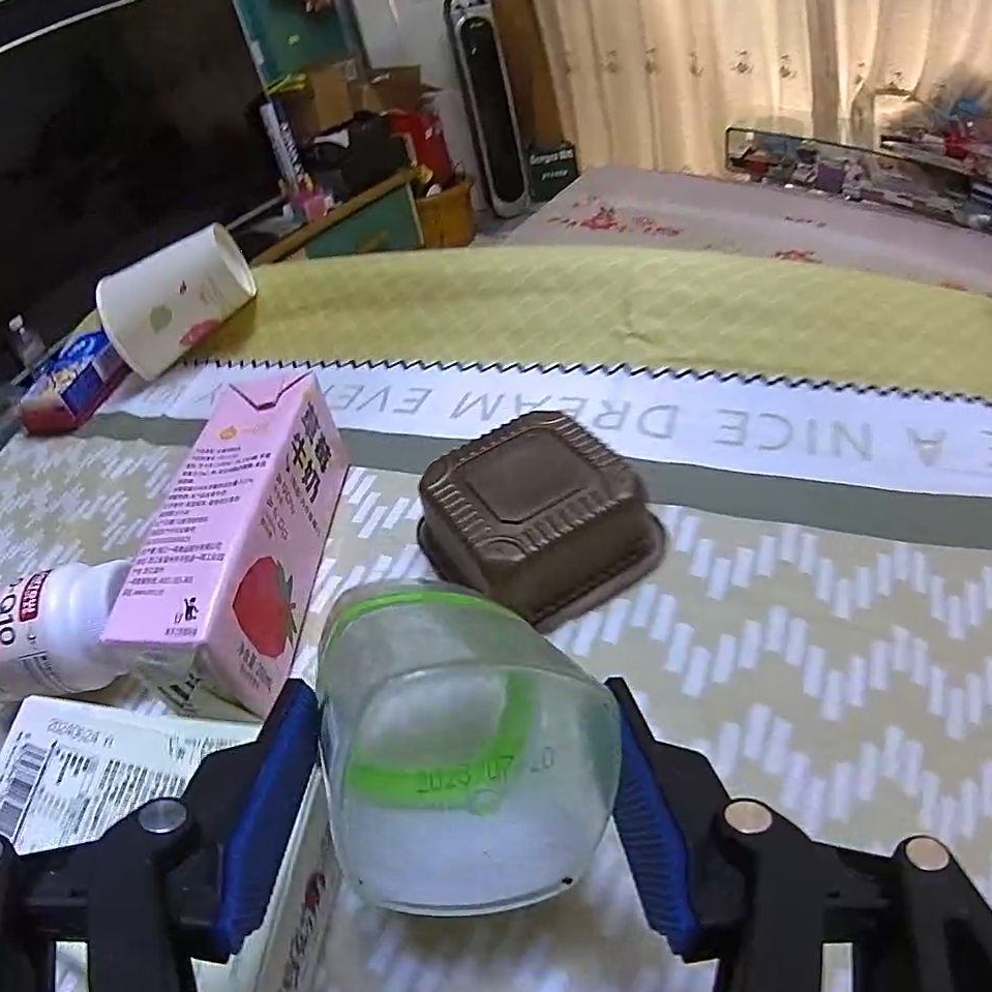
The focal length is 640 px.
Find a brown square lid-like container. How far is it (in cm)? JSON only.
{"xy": [536, 516], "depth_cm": 18.8}
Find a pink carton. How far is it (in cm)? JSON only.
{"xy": [213, 600], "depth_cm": 16.5}
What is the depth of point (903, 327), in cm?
22.9
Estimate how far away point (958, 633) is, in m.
0.15
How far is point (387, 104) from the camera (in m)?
1.87
